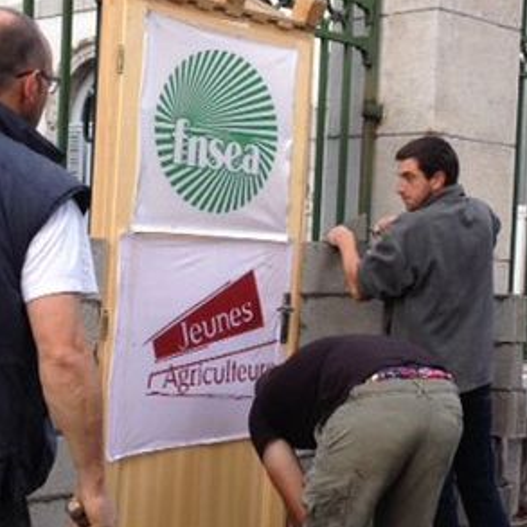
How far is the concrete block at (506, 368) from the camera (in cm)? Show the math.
Opposite edges: (509, 342), (507, 389)
Actual size ≈ 22.7 cm
Size in pixels = sqrt((509 - 507)^2 + (389 - 342)^2) = 47 px
Focal length ≈ 1140 px
Distance from the camera = focal length * actual size / size in pixels = 1140 * 22.7 / 47 = 550.6 cm
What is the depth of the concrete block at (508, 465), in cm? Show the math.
Opposite edges: (507, 438), (507, 488)
Actual size ≈ 24.9 cm
Size in pixels = 488 - 438 = 50 px
Distance from the camera = focal length * actual size / size in pixels = 1140 * 24.9 / 50 = 567.7 cm
